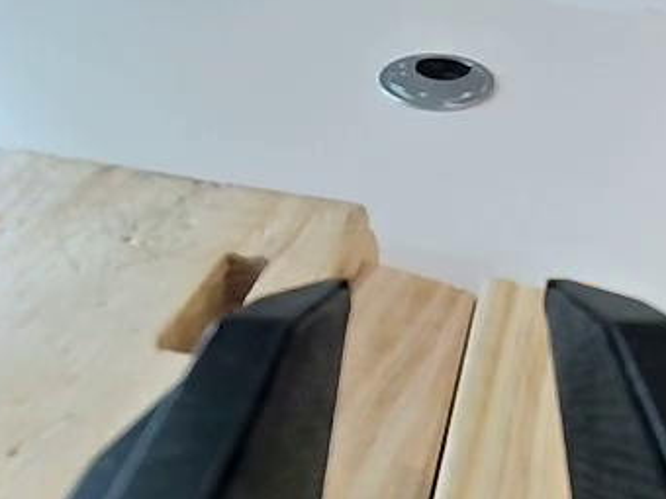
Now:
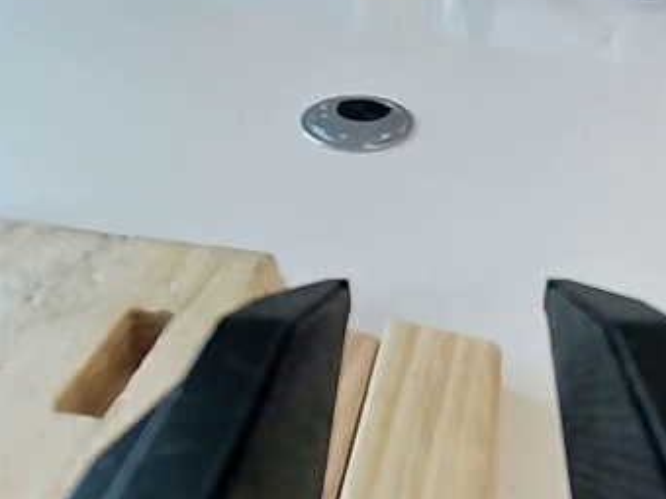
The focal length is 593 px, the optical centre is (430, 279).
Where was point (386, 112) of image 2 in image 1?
[466, 71]
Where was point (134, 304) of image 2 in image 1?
[229, 249]
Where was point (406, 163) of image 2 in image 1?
[487, 122]
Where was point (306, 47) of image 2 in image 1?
[380, 7]
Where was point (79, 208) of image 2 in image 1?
[164, 159]
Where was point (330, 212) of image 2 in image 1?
[411, 169]
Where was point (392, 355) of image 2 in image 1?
[492, 311]
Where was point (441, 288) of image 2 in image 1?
[530, 249]
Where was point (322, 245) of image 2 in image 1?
[405, 202]
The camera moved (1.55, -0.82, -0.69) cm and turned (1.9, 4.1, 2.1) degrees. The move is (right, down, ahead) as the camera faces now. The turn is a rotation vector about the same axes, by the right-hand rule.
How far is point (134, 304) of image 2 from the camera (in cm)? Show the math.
Match in image 1: (229, 249)
Lens distortion: small
Without the rotation = (229, 249) rotated by (-1.9, -4.1, -2.1) degrees = (180, 277)
Disparity in x = 180 - 134 = 46 px
Pixels from centre = 180 - 430 = -250 px
Depth = (focal length * move right - pixels from centre * move ahead) / disparity = (593 * 1.55 - (-250) * (-0.69)) / 46 = (919.15 - 172.5) / 46 = 746.65 / 46 = 16.2 cm
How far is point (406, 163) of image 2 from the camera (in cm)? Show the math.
Match in image 1: (487, 122)
Lens distortion: small
Without the rotation = (487, 122) rotated by (-1.9, -4.1, -2.1) degrees = (439, 142)
Disparity in x = 439 - 406 = 33 px
Pixels from centre = 439 - 430 = 9 px
Depth = (focal length * move right - pixels from centre * move ahead) / disparity = (593 * 1.55 - 9 * (-0.69)) / 33 = (919.15 - (-6.21)) / 33 = 925.36 / 33 = 28.0 cm
